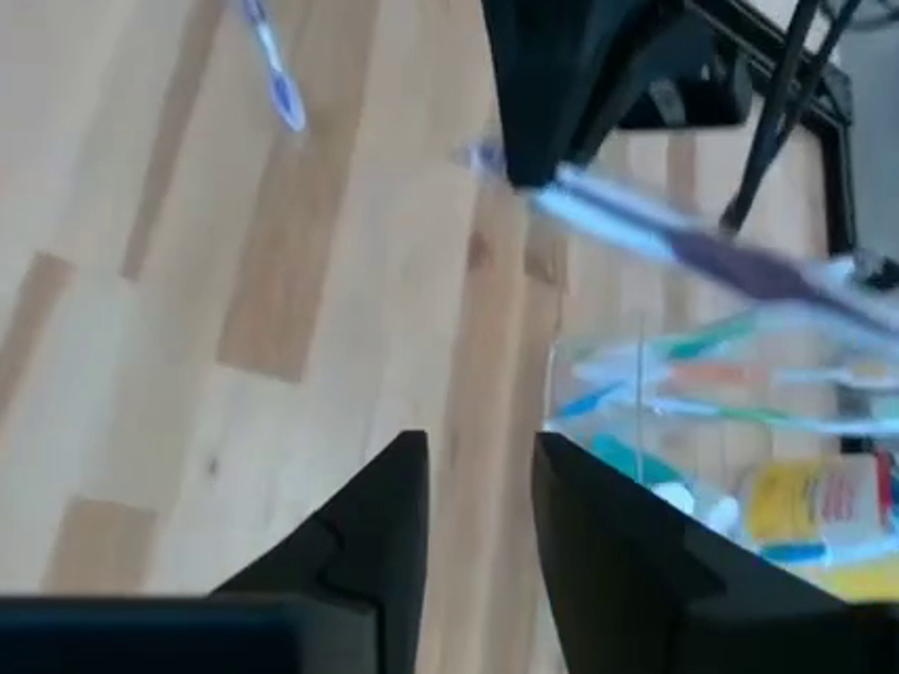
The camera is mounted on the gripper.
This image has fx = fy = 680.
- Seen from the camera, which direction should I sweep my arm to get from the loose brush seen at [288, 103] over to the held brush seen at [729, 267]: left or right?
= right
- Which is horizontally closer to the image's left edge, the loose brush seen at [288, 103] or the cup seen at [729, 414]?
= the loose brush
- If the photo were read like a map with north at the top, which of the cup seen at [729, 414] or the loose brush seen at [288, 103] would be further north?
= the loose brush
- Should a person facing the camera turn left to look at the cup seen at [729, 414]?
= yes
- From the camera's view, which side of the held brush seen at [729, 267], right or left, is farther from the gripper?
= right
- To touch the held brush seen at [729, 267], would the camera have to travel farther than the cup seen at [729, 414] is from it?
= no
